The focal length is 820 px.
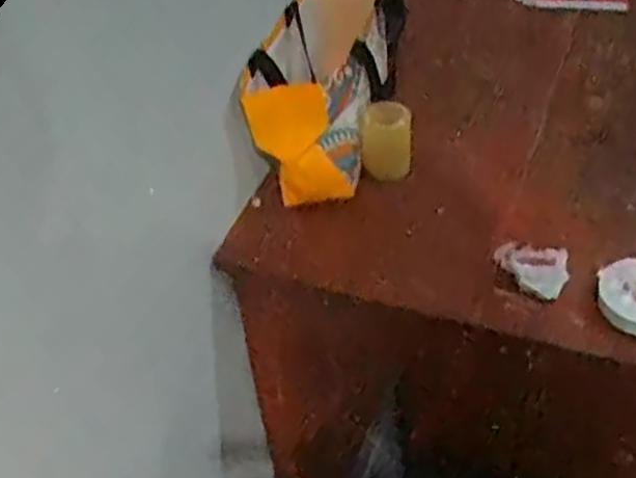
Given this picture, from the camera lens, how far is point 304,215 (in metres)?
1.078

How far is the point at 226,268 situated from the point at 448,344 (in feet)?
0.984

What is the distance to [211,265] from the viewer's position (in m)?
1.050

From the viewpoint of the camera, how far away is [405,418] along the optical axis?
42.81 inches

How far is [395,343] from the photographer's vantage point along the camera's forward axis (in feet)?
3.456

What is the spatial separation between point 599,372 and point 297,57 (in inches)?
21.62

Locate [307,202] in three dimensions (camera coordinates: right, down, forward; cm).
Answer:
(-1.3, -4.7, 104.1)

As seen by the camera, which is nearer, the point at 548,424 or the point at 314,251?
the point at 548,424

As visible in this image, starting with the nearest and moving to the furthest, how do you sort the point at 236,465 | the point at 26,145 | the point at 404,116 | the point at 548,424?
1. the point at 26,145
2. the point at 548,424
3. the point at 404,116
4. the point at 236,465

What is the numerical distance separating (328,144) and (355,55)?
0.115 meters

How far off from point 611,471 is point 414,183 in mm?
425

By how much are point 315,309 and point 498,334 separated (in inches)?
9.87

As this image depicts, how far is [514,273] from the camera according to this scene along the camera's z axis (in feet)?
3.114

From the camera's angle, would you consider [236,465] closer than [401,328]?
No

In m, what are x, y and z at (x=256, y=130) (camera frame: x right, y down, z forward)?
(-0.075, -0.133, 0.997)

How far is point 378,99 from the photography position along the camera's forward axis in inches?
41.87

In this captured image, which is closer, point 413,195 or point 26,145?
point 26,145

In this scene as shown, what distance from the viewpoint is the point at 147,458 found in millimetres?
1045

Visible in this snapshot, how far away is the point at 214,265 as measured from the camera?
1055 mm

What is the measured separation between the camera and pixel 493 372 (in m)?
0.985

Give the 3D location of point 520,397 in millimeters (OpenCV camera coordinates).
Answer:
(241, 189, 984)

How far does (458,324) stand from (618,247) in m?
0.262

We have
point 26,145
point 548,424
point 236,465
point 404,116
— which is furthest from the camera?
point 236,465
